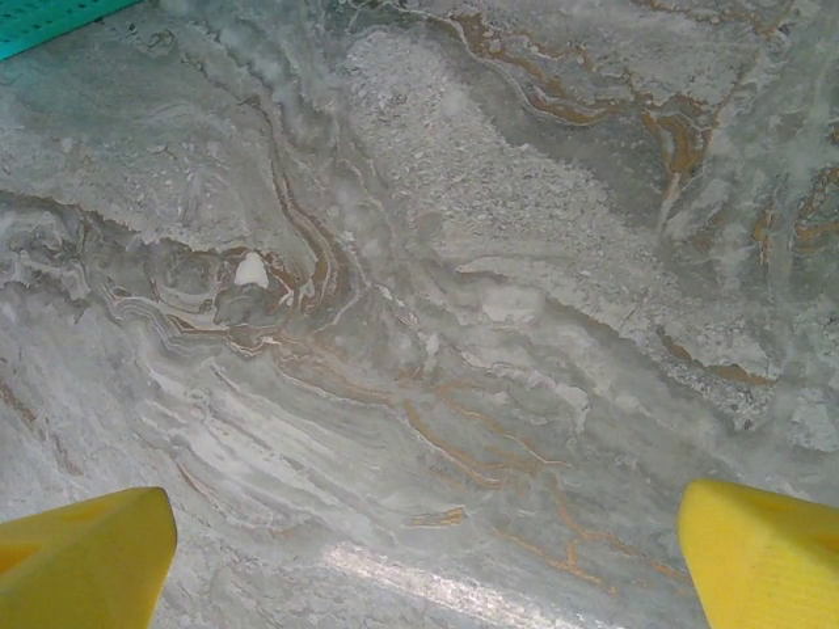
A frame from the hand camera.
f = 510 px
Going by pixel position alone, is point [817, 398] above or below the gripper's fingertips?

above

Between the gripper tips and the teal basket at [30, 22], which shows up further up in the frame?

the teal basket at [30, 22]

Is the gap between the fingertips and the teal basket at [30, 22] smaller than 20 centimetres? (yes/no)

no

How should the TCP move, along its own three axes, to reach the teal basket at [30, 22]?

left 23.9 centimetres, up 10.1 centimetres, forward 29.0 centimetres

